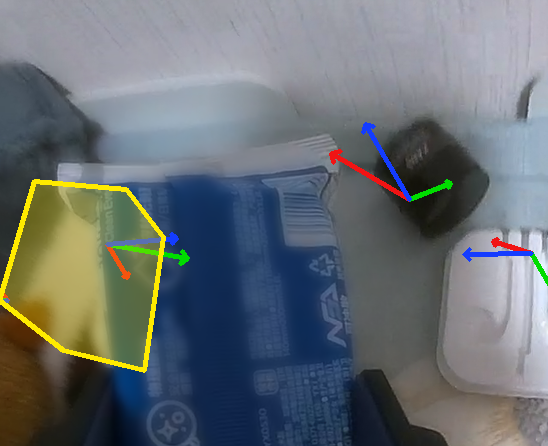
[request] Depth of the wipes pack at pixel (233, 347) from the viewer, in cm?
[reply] Around 11.0 cm.
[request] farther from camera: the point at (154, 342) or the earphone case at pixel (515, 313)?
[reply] The earphone case at pixel (515, 313) is further away.
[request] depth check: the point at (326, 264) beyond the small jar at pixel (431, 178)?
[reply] No
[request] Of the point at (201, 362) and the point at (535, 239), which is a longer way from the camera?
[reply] That would be the point at (535, 239).
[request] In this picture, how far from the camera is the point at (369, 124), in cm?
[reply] It's 24.7 cm away.
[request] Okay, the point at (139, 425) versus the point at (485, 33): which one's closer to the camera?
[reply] The point at (139, 425) is closer.
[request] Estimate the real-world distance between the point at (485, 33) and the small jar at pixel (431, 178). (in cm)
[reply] I'd say 6.6 cm.
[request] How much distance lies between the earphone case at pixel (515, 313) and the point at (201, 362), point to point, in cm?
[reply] Close to 13.9 cm.
